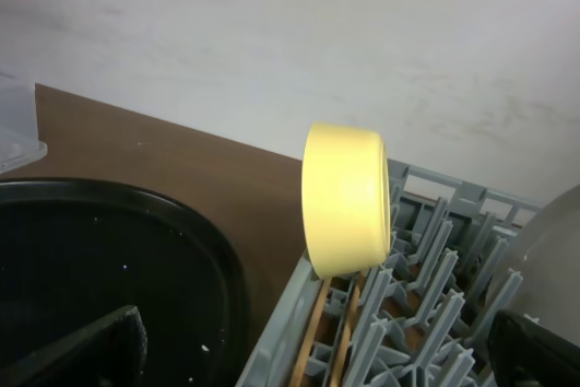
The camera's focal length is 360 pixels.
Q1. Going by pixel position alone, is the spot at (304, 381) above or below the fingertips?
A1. In the picture, the spot at (304, 381) is below the fingertips.

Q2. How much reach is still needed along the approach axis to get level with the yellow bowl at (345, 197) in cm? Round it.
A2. 11 cm or so.

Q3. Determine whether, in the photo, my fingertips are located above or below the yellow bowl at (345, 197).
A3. The fingertips appear below the yellow bowl at (345, 197) in the photo.

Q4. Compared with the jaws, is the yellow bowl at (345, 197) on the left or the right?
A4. Going by the photo, right.

